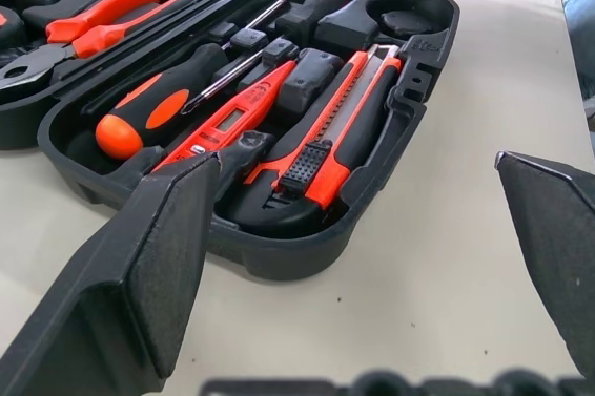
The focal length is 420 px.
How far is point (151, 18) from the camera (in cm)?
24.2
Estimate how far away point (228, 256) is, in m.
0.157
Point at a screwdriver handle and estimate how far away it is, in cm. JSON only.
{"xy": [141, 118], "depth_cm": 18.7}
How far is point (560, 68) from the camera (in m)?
0.286
